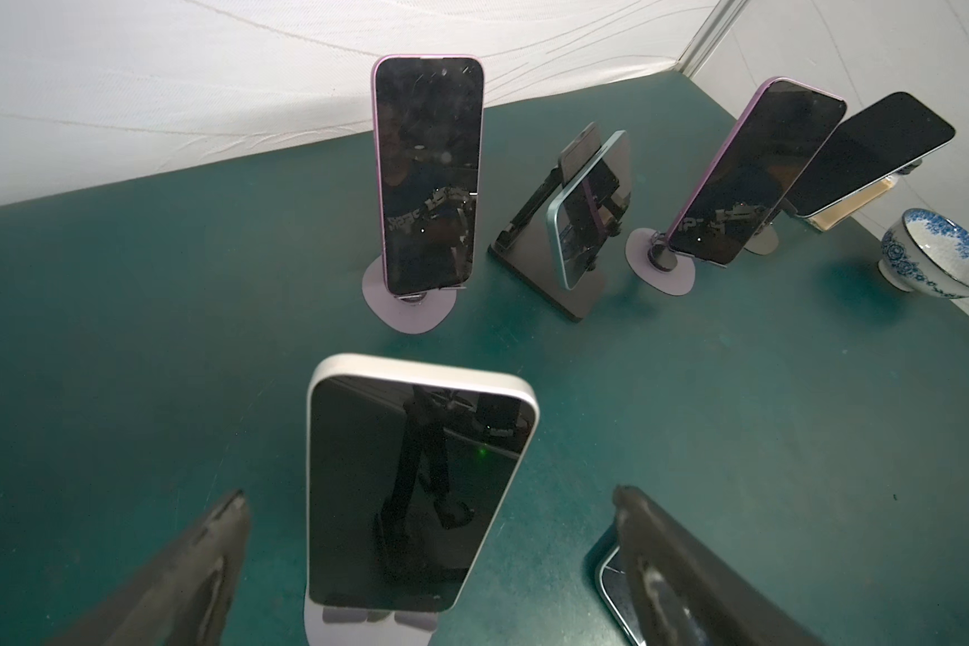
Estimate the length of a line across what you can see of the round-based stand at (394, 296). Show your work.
Physical size ≈ 8.0 cm
Endpoints: (362, 282), (444, 318)
Size in the image = √((444 - 362)² + (318 - 282)²) = 90 px
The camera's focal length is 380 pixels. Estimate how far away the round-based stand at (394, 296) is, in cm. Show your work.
Distance from the camera = focal length × physical size / size in the image = 380 × 8.0 / 90 = 33.8 cm
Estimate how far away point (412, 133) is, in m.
0.232
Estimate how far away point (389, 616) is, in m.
0.231
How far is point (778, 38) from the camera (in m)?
0.596
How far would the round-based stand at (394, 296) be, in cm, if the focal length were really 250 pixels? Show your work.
Distance from the camera = focal length × physical size / size in the image = 250 × 8.0 / 90 = 22.2 cm
